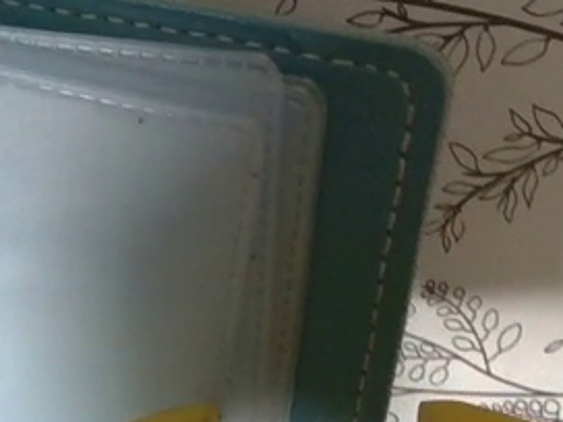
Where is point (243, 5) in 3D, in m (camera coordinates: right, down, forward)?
(-0.005, -0.024, 0.094)

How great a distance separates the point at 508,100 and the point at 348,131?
0.03 metres

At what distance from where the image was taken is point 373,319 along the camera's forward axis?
96 millimetres

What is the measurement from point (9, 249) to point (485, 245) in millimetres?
60

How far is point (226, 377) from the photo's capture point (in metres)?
0.10

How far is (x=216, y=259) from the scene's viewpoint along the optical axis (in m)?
0.09

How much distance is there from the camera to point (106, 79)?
3.37 inches

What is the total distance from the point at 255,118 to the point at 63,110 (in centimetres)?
2.1

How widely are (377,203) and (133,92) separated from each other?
0.03 metres

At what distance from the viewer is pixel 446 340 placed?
0.378ft

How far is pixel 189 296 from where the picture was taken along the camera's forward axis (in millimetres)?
96

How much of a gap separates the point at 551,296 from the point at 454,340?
15 mm

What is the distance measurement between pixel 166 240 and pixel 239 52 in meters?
0.02

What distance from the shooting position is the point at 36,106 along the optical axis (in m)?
0.09

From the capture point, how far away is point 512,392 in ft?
0.39

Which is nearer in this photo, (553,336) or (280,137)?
(280,137)

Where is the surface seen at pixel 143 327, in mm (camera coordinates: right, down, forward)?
(-16, 14, 98)

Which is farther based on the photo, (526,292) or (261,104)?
(526,292)

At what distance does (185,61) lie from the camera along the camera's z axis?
0.282 ft

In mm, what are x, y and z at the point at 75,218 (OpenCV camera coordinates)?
(-23, 1, 92)
